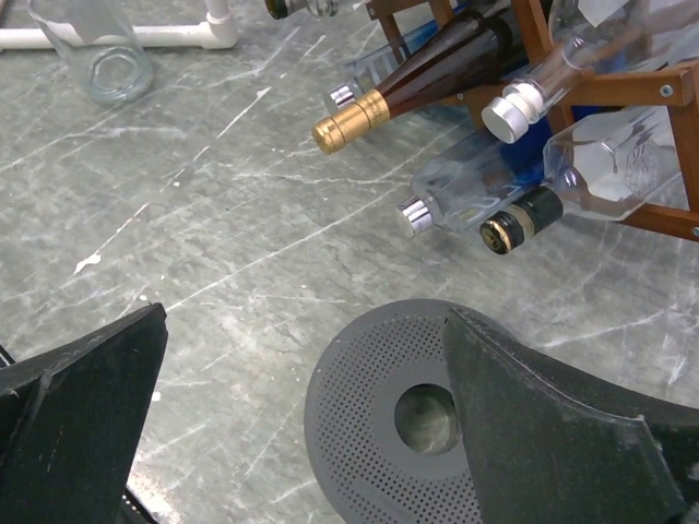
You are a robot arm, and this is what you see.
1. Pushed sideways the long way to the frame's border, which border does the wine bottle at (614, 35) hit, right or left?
left
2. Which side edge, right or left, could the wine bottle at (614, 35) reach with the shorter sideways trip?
right
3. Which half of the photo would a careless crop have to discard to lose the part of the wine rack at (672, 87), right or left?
right
